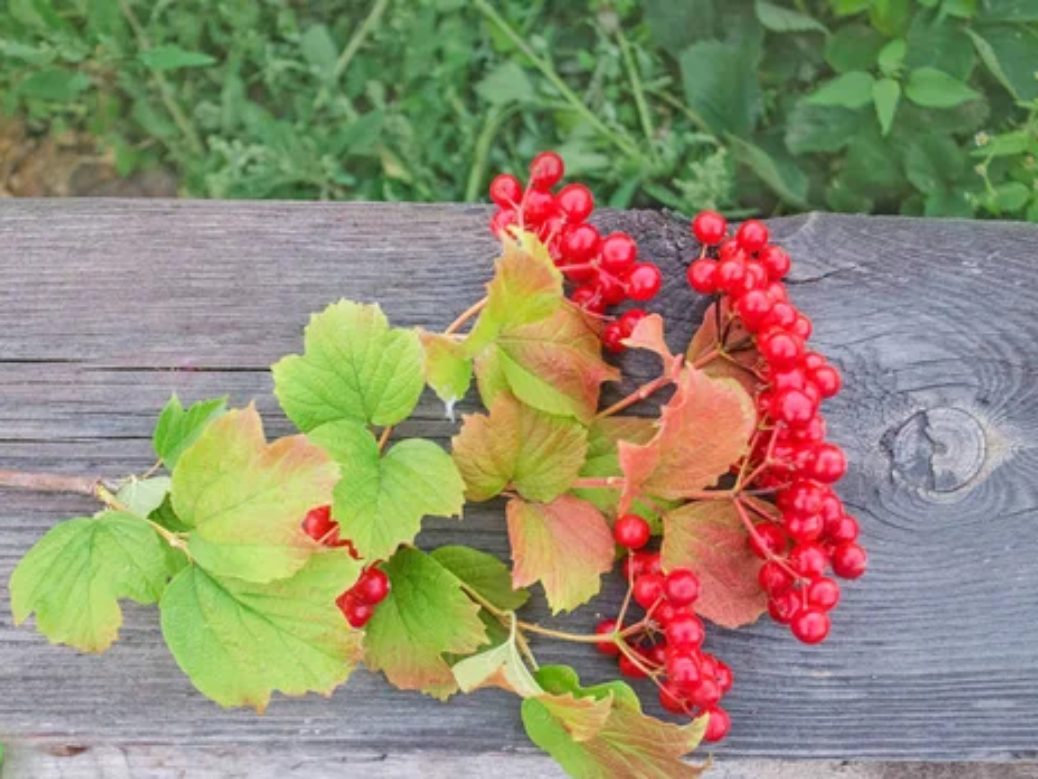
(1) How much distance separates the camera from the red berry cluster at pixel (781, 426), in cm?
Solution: 53.5
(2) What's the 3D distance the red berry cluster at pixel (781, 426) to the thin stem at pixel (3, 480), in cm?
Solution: 23.7
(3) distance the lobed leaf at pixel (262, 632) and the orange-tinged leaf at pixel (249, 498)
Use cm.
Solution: 3.9
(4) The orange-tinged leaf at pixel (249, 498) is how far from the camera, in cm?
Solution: 51.3
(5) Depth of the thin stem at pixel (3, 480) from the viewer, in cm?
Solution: 57.3
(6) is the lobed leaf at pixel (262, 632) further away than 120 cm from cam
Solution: No
